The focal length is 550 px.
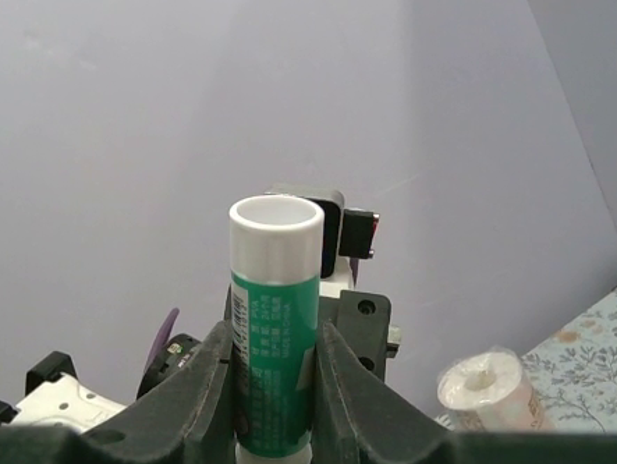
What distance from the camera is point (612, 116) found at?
842mm

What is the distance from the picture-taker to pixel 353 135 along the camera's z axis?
0.793m

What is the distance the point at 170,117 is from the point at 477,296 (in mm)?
534

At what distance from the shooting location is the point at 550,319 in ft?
3.005

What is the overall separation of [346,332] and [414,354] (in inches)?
25.83

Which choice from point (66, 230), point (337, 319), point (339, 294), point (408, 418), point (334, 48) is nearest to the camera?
point (408, 418)

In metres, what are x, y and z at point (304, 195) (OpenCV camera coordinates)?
(-0.002, -0.017, 0.265)

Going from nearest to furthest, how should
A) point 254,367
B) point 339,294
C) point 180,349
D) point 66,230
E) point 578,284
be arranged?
1. point 254,367
2. point 339,294
3. point 180,349
4. point 66,230
5. point 578,284

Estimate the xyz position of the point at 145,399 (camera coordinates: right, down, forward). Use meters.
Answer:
(-0.028, 0.029, 0.091)

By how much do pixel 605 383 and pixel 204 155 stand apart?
23.83 inches

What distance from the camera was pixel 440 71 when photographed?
32.53 inches

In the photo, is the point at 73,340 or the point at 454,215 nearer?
the point at 73,340

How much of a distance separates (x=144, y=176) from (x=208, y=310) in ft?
0.655

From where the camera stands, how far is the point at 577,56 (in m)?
0.843

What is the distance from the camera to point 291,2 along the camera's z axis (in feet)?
2.474

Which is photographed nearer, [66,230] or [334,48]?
[66,230]

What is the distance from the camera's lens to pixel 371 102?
0.797 metres

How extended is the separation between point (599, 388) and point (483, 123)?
0.408 metres

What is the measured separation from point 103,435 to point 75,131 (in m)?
0.686

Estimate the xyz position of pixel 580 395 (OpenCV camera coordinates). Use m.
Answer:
(0.355, 0.213, 0.717)

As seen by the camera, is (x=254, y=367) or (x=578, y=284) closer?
(x=254, y=367)

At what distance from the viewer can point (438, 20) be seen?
0.818 m

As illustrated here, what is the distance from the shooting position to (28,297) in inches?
26.78
